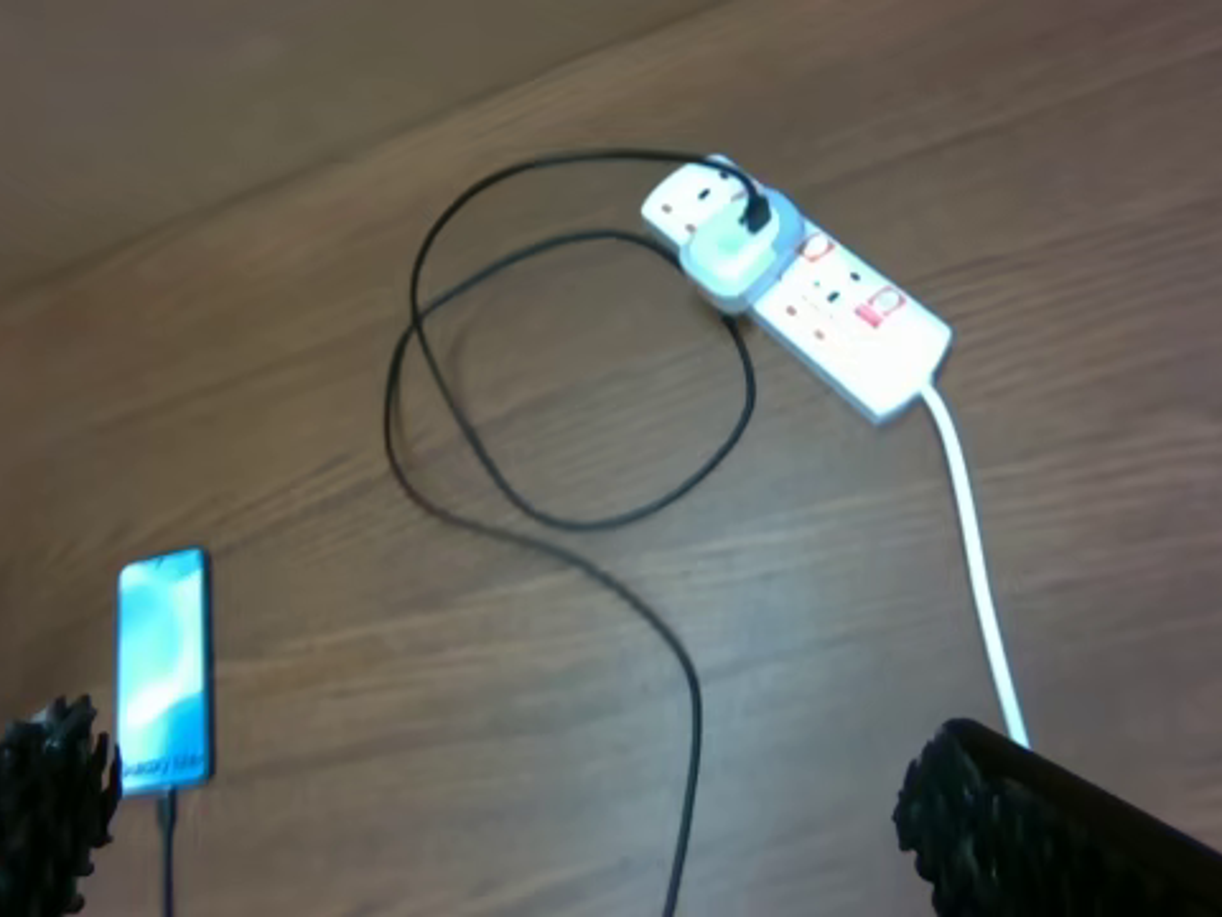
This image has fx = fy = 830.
Q: Guess the length of the phone.
A: about 16cm
Q: What distance separates the phone from the camera?
A: about 59cm
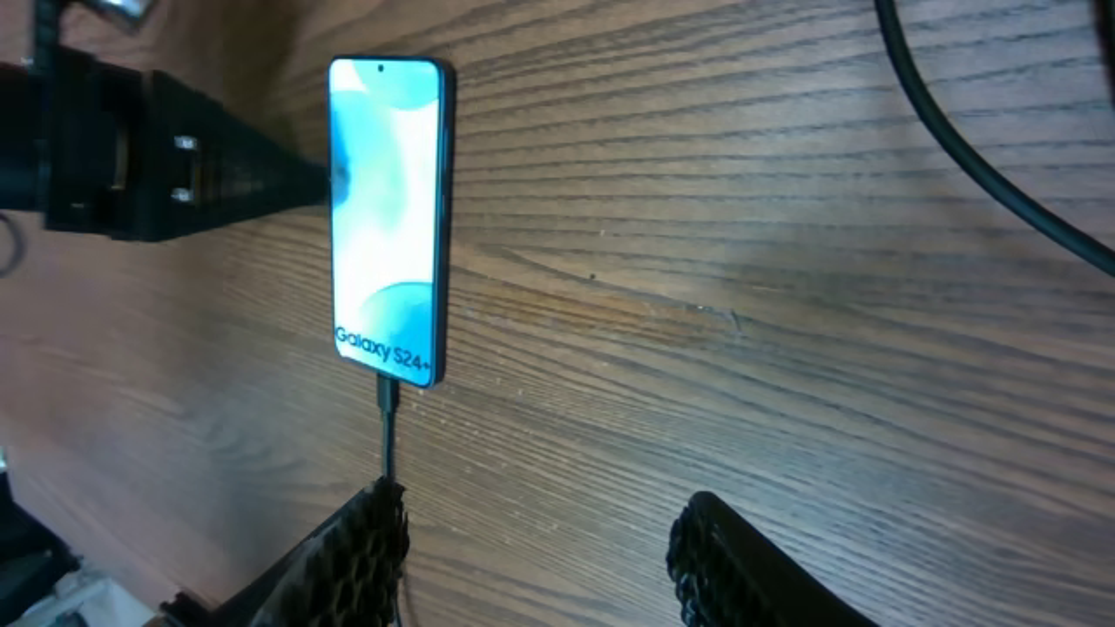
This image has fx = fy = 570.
Q: What distance separates the phone from the camera?
A: about 26cm
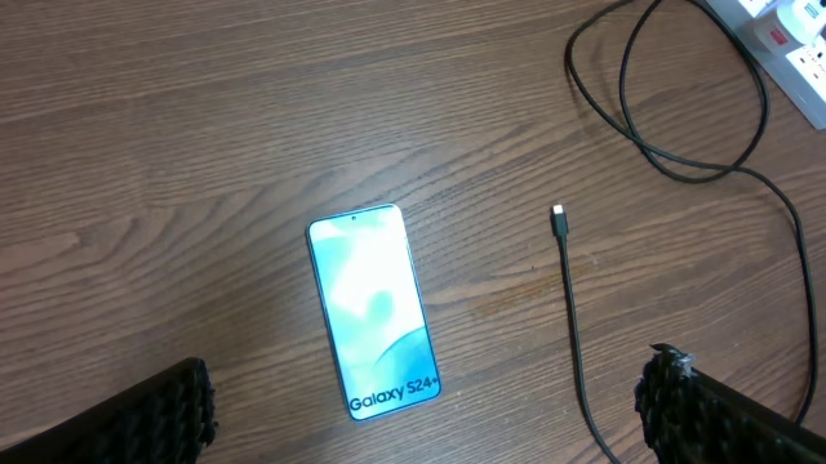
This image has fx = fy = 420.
Q: What distance separates the phone from the camera?
A: about 33cm
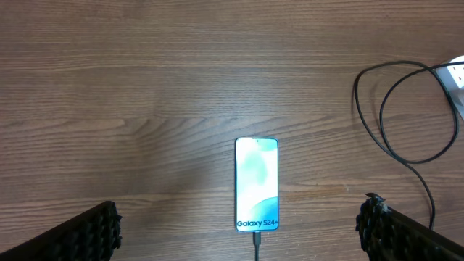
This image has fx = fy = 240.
Q: What distance separates the phone from the camera?
A: about 41cm
